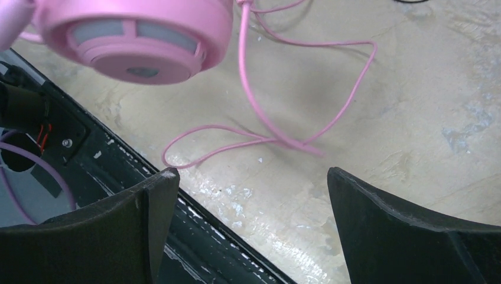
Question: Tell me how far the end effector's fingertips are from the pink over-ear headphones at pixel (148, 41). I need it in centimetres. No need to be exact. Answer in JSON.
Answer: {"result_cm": 9}

